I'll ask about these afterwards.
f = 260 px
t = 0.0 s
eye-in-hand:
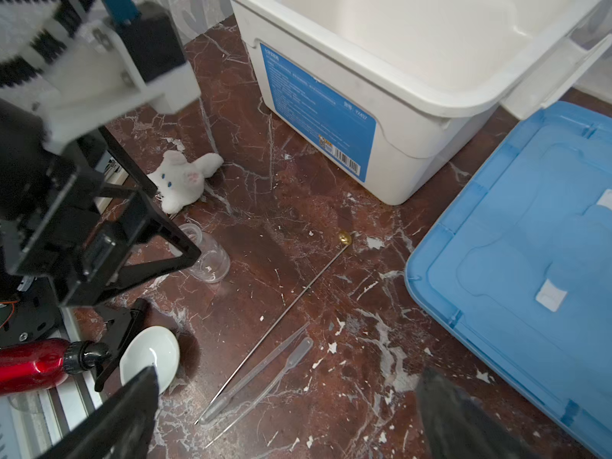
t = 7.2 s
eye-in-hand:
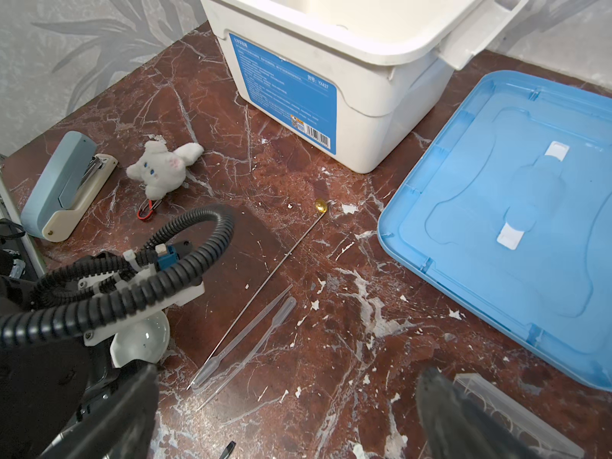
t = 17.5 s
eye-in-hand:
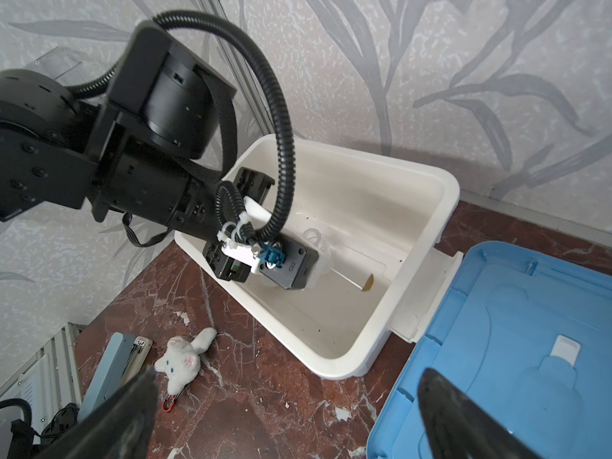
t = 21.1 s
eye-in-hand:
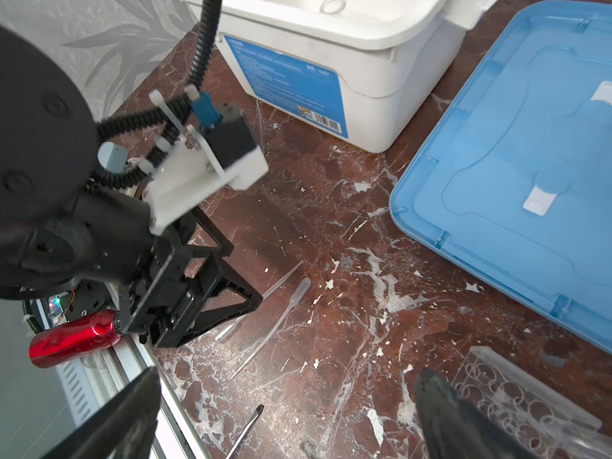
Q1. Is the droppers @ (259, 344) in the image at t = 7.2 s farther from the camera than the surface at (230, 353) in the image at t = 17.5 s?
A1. no

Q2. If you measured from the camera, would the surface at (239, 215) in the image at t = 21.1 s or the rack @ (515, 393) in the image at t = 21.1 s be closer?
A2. the rack @ (515, 393) in the image at t = 21.1 s

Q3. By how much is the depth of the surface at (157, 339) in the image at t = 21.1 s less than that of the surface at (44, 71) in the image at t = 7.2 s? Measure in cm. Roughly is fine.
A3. 30 centimetres

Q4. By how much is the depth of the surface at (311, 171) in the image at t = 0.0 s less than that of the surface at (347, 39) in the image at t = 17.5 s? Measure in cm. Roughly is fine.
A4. 7 centimetres

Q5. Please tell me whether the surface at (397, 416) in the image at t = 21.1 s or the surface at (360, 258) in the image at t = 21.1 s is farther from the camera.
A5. the surface at (360, 258) in the image at t = 21.1 s

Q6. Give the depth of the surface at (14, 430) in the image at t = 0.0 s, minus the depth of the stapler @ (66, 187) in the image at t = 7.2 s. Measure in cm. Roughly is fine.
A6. -9 centimetres

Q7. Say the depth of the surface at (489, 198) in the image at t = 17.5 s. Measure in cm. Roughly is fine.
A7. 47 centimetres

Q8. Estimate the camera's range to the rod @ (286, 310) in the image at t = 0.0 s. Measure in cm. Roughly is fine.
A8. 29 centimetres

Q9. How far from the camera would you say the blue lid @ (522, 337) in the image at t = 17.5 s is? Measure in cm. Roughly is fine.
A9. 33 centimetres

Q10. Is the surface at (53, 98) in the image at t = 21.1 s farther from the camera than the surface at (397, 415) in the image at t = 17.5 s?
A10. no

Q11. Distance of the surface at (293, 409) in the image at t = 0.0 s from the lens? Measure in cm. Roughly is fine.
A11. 26 centimetres

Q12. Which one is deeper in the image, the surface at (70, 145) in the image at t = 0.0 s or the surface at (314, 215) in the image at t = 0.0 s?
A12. the surface at (314, 215) in the image at t = 0.0 s

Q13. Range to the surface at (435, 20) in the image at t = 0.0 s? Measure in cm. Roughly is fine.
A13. 35 centimetres

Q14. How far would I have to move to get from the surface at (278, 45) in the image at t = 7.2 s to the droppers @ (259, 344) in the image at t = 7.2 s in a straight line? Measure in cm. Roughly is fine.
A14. 30 centimetres

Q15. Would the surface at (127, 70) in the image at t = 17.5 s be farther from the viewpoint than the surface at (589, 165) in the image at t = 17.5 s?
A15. no

